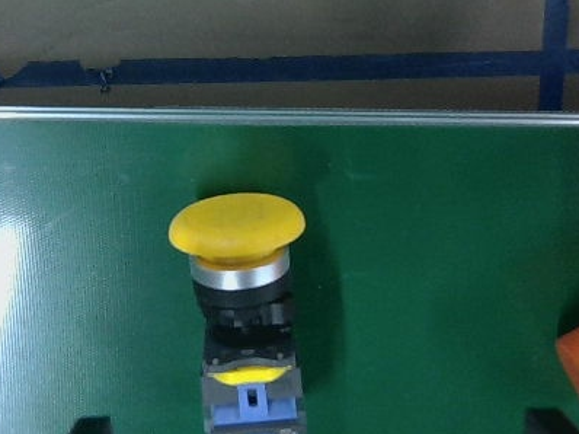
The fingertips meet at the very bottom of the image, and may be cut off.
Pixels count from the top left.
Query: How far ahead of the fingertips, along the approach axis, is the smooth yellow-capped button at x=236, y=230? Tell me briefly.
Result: Approximately 1.6 inches.
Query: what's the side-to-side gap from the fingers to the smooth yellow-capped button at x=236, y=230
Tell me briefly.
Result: Probably 0.8 inches to the left.
